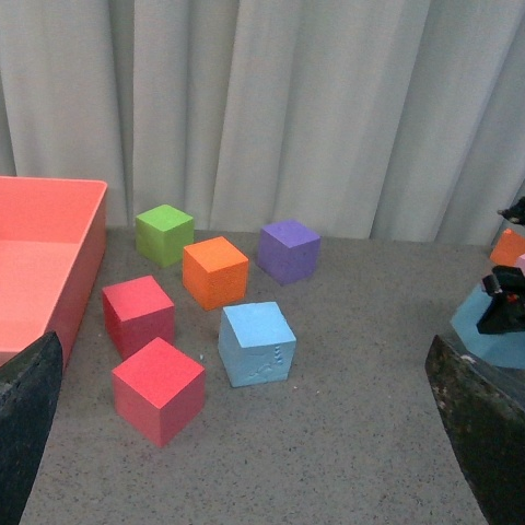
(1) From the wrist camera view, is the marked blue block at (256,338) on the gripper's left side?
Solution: Nope
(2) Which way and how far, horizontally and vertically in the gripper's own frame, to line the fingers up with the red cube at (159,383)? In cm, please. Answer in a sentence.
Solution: The in-plane displacement from the gripper axis to the red cube at (159,383) amounts to 4.6cm left and 20.6cm down.
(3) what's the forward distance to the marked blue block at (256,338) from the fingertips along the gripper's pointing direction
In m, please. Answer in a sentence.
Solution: Measured along the approach axis, the fingertips are short of the marked blue block at (256,338) by 0.257m.
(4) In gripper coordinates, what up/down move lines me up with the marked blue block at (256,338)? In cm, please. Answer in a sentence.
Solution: The up/down move of the end effector in its own frame that lines it up with the marked blue block at (256,338) is 20.6cm down.
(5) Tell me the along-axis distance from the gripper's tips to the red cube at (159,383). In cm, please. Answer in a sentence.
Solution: Along the gripper's pointing direction, the red cube at (159,383) lies ahead of the fingertips by 19.7cm.
